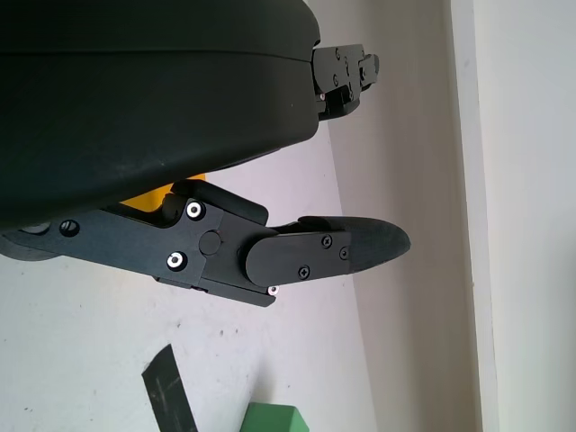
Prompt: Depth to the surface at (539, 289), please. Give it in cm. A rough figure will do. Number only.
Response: 54

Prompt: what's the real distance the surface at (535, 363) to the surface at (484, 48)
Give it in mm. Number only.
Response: 504

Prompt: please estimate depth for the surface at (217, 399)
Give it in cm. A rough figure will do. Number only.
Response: 28

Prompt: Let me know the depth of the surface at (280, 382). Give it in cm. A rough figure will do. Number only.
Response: 37

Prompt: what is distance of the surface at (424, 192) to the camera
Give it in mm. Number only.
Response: 566

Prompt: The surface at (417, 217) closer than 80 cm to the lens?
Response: Yes.

